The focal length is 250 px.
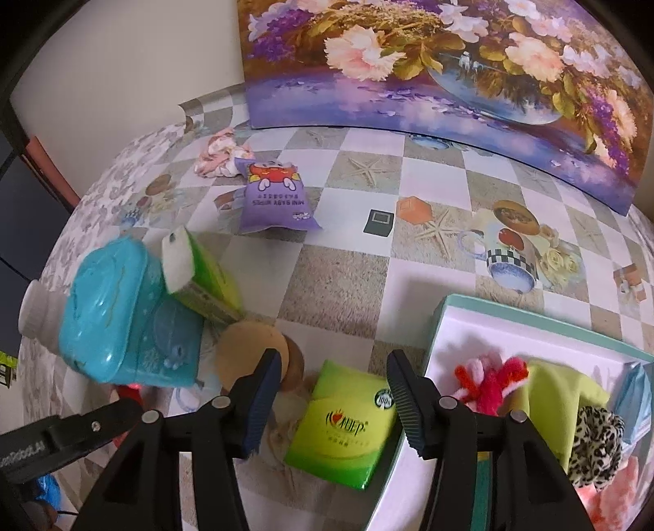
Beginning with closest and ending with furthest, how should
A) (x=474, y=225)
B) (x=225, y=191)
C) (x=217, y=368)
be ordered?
(x=217, y=368) → (x=474, y=225) → (x=225, y=191)

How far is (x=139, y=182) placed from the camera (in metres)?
0.29

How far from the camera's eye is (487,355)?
0.12 metres

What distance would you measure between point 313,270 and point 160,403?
0.533 ft

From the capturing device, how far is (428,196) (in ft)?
0.65

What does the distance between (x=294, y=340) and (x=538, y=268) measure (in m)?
0.20

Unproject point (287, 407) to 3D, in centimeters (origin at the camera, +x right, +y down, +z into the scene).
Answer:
(-2.7, 7.5, 14.2)

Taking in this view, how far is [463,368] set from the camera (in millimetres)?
120

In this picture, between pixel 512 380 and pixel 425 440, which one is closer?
pixel 425 440

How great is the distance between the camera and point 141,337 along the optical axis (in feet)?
0.33

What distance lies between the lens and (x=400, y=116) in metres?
0.23

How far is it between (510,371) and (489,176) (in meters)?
0.20

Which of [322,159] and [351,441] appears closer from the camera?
[351,441]

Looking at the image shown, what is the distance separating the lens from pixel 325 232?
0.633 feet

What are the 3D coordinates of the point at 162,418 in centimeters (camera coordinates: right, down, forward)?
(-5.8, 4.5, 6.3)

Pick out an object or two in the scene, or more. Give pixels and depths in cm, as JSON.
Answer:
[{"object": "green tissue pack", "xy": [343, 428], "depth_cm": 11.2}]

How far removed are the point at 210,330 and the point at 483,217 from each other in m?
0.24

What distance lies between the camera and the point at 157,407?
14.6 cm
